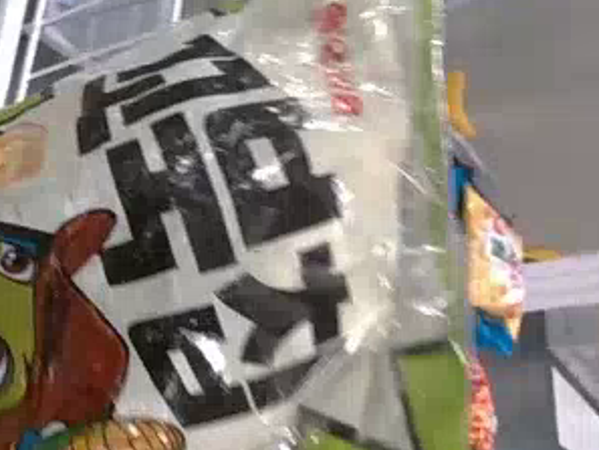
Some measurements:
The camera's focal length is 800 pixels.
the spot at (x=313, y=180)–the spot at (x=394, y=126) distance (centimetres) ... 3
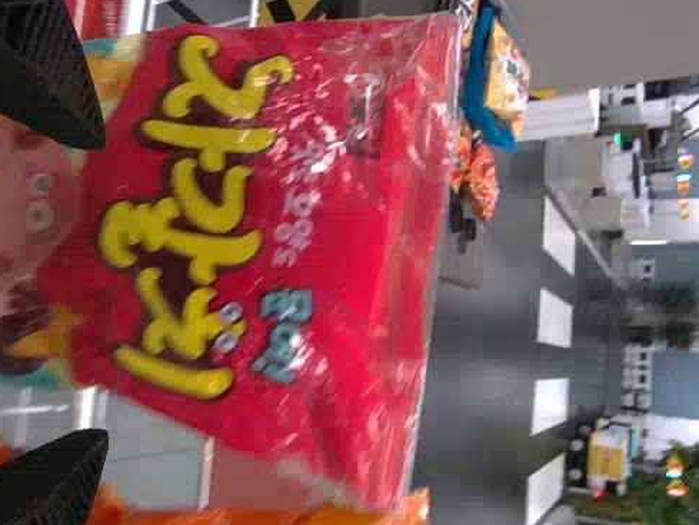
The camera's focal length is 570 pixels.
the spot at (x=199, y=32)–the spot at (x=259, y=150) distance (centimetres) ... 6
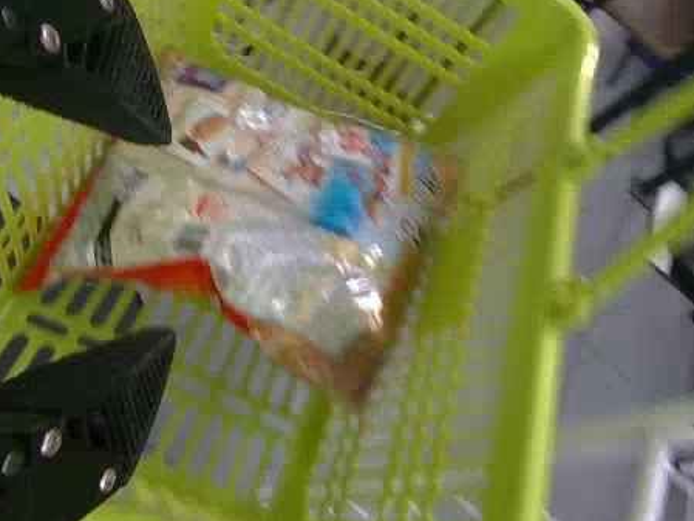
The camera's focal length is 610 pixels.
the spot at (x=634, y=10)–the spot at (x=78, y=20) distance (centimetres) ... 165
